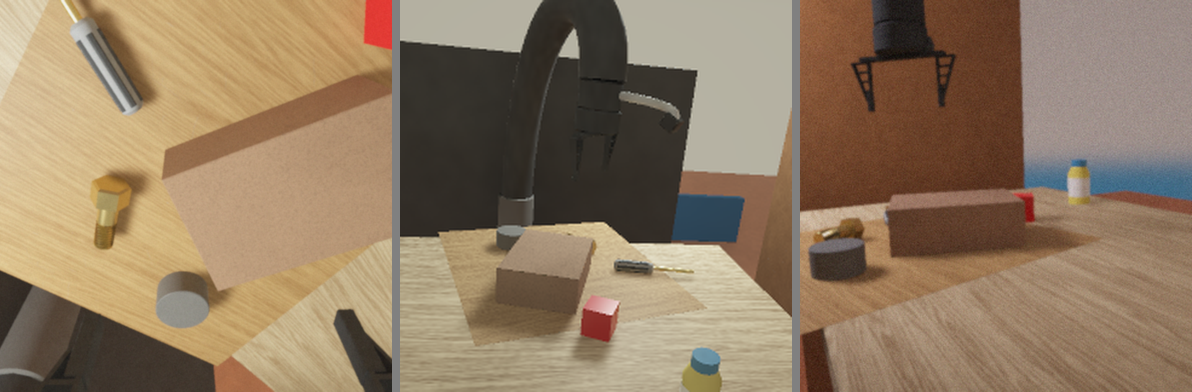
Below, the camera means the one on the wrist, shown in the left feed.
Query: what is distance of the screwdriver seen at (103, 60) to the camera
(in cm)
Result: roughly 24.1 centimeters
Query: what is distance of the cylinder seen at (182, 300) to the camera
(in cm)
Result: roughly 35.4 centimeters
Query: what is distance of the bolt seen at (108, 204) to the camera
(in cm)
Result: roughly 29.1 centimeters
